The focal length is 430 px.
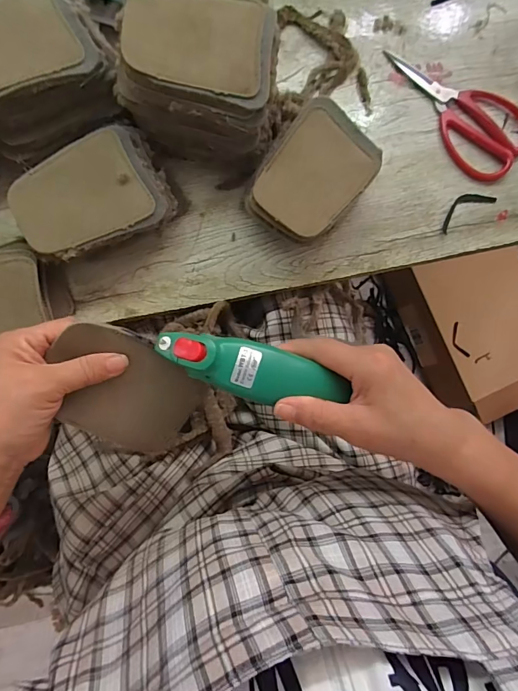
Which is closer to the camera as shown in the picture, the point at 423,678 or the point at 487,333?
the point at 423,678

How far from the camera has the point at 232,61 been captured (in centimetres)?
36.4

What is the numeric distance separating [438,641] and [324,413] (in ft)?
0.431

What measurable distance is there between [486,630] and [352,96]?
511 mm

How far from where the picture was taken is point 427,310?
0.942 metres

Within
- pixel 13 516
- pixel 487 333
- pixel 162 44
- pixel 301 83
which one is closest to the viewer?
pixel 162 44

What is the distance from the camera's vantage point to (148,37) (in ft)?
1.164

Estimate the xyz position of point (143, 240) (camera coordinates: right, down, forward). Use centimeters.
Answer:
(-12.0, -11.0, 44.6)

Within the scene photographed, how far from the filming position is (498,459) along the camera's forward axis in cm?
29.7

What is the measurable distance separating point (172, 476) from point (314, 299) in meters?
0.240

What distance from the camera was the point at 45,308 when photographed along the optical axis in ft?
1.297

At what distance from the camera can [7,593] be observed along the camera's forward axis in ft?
2.245

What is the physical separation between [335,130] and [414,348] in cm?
69.1

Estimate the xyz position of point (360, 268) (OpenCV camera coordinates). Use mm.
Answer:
(111, -83, 466)

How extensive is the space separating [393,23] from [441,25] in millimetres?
60

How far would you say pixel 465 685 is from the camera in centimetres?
20.3

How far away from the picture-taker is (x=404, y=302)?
3.259 ft

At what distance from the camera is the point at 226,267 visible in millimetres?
453

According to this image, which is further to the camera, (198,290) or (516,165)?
(516,165)

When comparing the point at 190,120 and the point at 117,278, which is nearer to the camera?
the point at 190,120

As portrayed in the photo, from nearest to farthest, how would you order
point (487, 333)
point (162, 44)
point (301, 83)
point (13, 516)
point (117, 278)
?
point (162, 44) < point (117, 278) < point (301, 83) < point (13, 516) < point (487, 333)

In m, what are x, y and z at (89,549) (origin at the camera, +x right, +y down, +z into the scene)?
(-0.158, 0.189, 0.398)

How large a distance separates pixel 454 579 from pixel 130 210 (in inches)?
14.86
